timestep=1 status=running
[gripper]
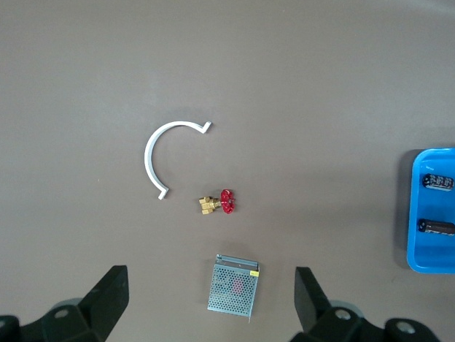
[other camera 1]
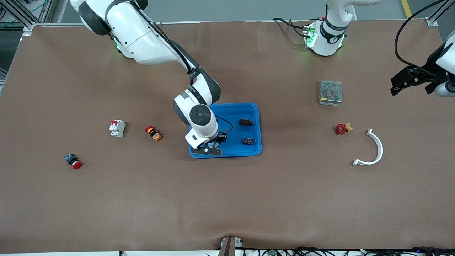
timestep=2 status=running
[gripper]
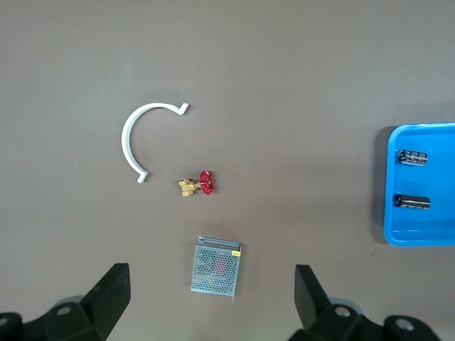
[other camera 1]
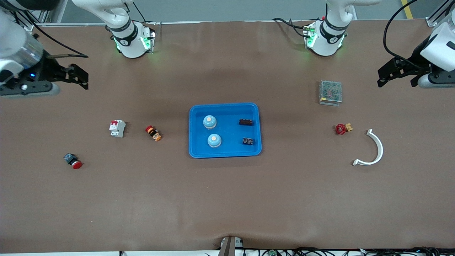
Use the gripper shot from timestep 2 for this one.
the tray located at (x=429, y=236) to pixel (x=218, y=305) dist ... 51.0 centimeters.
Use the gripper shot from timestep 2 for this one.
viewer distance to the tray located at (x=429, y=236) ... 61.2 centimeters.
